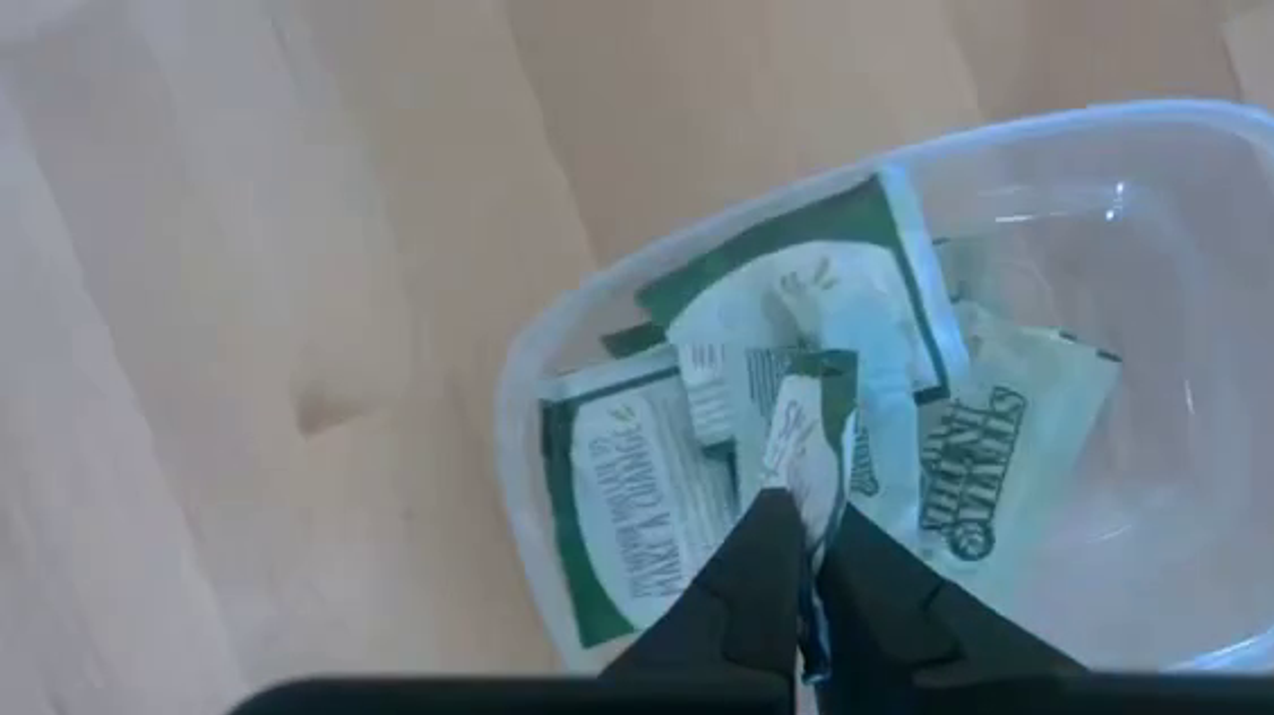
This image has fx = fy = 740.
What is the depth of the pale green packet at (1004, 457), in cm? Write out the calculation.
True size ~ 3.0 cm
Opposite edges: (921, 423), (1066, 482)
Size in the image = sqrt((1066 - 921)**2 + (482 - 423)**2) = 157 px
Depth = focal length * true size / size in the image = 740 * 3.0 / 157 = 14.1 cm
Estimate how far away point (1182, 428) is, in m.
0.16
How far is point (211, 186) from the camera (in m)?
0.20
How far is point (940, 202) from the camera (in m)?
0.16
